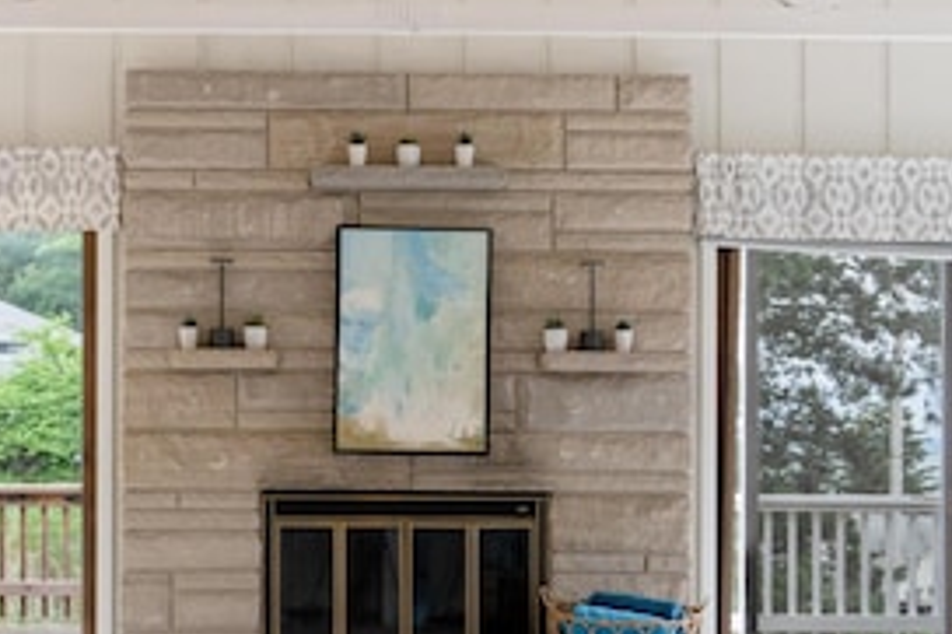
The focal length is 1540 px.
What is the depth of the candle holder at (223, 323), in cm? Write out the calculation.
Opposite edges: (224, 256), (223, 348)
Actual size ≈ 33.1 cm
Apparent size = √((224 - 223)² + (348 - 256)²) = 92 px
Distance from the camera = focal length × actual size / apparent size = 1540 × 33.1 / 92 = 554.1 cm
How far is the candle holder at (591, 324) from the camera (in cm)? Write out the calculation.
Opposite edges: (593, 259), (593, 353)
Actual size ≈ 33.7 cm
Apparent size = 353 - 259 = 94 px
Distance from the camera = focal length × actual size / apparent size = 1540 × 33.7 / 94 = 552.1 cm
